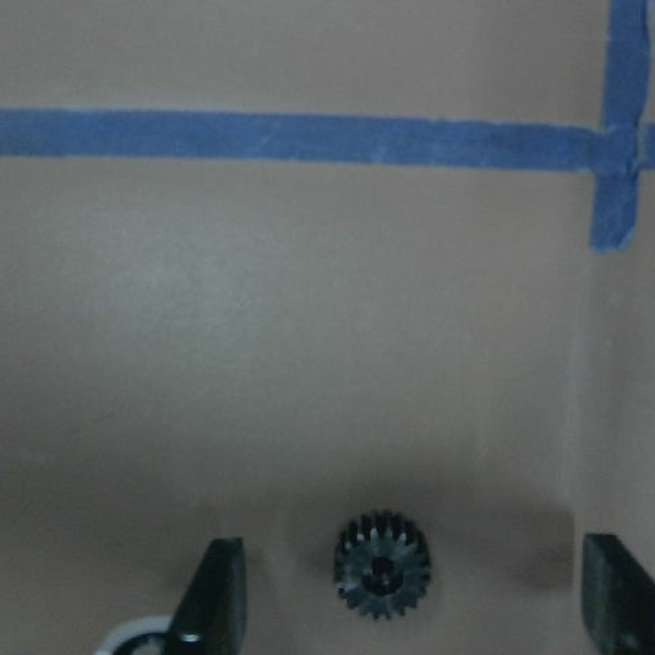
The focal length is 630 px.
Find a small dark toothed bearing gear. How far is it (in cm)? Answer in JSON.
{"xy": [382, 558], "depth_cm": 14.4}
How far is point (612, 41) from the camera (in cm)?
13.3
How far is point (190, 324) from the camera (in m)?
0.14
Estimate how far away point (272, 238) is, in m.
0.14
